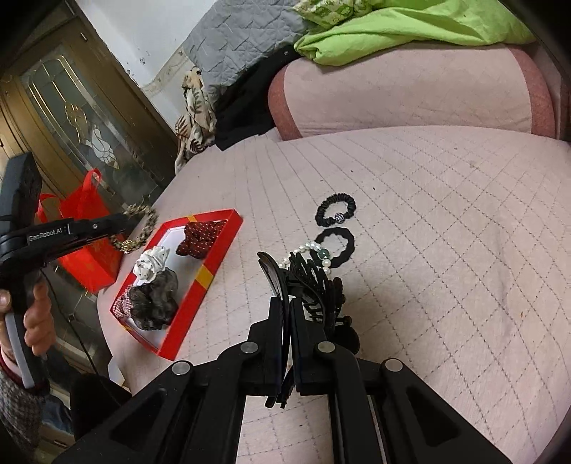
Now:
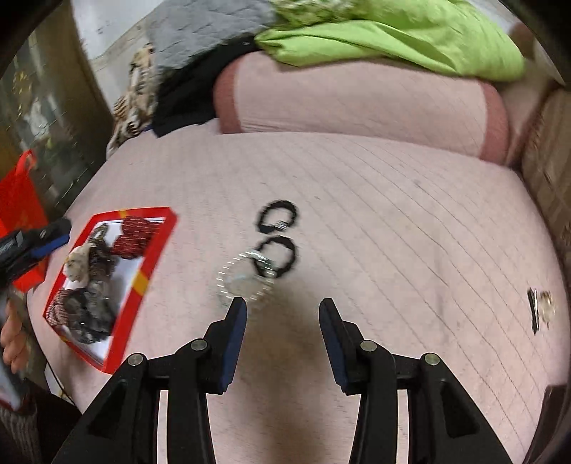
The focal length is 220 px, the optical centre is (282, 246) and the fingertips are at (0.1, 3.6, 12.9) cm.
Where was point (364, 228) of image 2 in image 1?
[421, 214]
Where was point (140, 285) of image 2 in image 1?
[203, 279]
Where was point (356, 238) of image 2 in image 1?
[413, 224]
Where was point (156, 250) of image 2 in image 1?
[221, 248]
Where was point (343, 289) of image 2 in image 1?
[400, 277]
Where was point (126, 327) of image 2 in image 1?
[187, 316]
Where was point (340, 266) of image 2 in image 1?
[398, 253]
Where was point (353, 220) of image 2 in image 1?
[410, 206]
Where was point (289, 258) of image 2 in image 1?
[347, 248]
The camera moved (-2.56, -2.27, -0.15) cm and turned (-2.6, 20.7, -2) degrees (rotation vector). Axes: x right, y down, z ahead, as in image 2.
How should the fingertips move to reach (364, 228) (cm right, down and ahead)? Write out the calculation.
In image 1: (421, 214)
Lens distortion: too large to triangulate
Depth ≈ 26.8 cm
Right of the camera ≈ 10.5 cm
Down from the camera ≈ -2.3 cm
From the fingertips = (right, down, depth) - fingertips = (10.5, -2.3, 26.8) - (0.1, 3.6, 12.9) = (10.4, -5.9, 13.9) cm
Between the fingers? no
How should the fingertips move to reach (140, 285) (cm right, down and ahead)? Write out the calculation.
In image 1: (203, 279)
Lens distortion: too large to triangulate
Depth ≈ 24.9 cm
Right of the camera ≈ -19.2 cm
Down from the camera ≈ 5.3 cm
From the fingertips = (right, down, depth) - fingertips = (-19.2, 5.3, 24.9) - (0.1, 3.6, 12.9) = (-19.3, 1.7, 12.0) cm
Between the fingers? no
